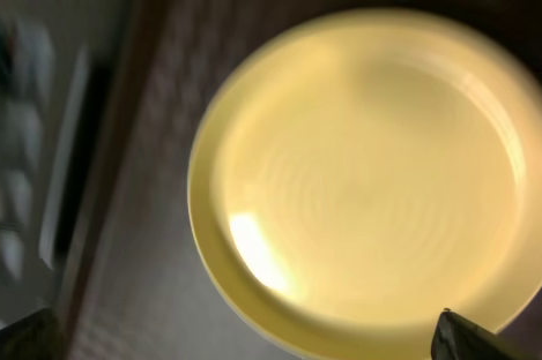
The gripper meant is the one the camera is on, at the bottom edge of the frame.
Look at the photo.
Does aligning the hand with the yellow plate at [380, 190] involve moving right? Yes.
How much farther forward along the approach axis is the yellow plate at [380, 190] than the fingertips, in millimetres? 119
